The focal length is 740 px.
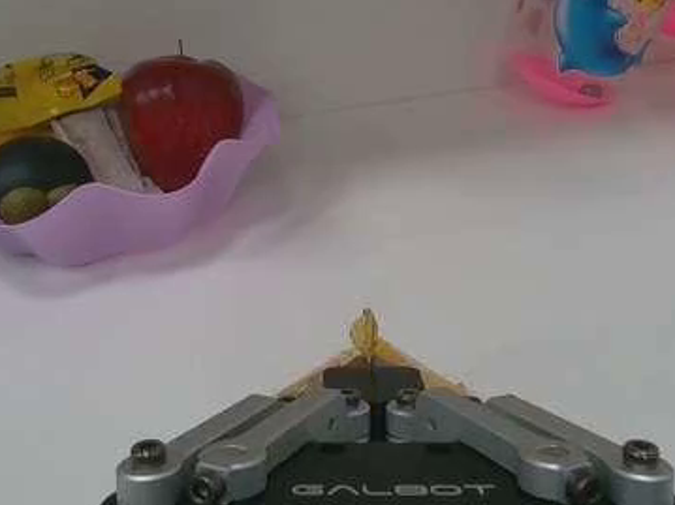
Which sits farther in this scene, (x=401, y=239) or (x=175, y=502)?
(x=401, y=239)

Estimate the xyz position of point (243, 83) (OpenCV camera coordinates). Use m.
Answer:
(-0.061, -0.109, 0.470)

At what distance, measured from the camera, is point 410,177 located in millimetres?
466

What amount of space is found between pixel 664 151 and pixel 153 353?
13.55 inches

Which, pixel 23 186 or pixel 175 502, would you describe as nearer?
pixel 175 502

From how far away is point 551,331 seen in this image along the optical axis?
12.76 inches

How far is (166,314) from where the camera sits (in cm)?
35.5

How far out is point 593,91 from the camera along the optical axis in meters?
0.533

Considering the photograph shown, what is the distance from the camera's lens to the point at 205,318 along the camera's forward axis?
350 mm

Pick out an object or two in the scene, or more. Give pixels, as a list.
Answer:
- small tan wrapper-like scrap (373,331)

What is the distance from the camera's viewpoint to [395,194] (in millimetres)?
446

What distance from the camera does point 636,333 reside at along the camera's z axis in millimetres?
318

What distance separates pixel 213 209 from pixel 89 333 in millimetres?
104

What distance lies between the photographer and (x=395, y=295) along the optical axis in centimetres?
35.6

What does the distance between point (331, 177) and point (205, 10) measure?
160 mm

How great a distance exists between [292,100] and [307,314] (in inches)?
10.32

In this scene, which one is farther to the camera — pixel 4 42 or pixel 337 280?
pixel 4 42

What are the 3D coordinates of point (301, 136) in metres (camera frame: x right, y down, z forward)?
(-0.026, -0.085, 0.533)
